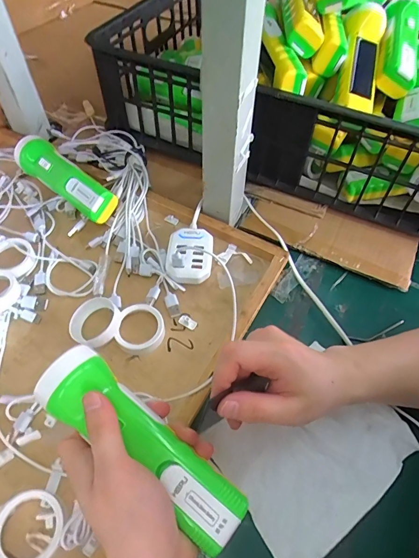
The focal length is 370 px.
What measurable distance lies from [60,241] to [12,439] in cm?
23.4

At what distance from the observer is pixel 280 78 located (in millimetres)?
418

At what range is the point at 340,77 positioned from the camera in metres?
0.442

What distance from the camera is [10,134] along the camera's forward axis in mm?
569

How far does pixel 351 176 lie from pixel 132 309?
32.8cm

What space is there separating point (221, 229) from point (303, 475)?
278 mm

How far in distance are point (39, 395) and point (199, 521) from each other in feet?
0.462

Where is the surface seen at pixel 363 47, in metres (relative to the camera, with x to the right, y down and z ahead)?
(0.185, -0.278, 0.439)

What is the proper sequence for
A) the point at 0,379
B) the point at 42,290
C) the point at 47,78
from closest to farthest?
the point at 0,379
the point at 42,290
the point at 47,78

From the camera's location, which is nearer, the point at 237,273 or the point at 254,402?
the point at 254,402

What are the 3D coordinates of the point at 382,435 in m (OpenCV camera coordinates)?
(0.163, 0.147, 0.344)

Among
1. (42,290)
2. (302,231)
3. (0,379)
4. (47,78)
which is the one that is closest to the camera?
(0,379)

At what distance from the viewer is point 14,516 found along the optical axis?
0.301m

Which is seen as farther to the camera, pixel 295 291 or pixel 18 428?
pixel 295 291

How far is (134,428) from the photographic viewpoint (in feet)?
0.843

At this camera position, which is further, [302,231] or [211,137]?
[302,231]

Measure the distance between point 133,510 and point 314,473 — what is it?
18.3 cm

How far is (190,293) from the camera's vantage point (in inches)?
16.81

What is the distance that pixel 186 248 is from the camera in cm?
42.6

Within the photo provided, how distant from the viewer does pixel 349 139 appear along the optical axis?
46.3cm

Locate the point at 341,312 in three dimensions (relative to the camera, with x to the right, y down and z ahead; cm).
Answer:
(15.3, 3.9, 42.5)

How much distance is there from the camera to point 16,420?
337 millimetres

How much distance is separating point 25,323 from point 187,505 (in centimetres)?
26.6
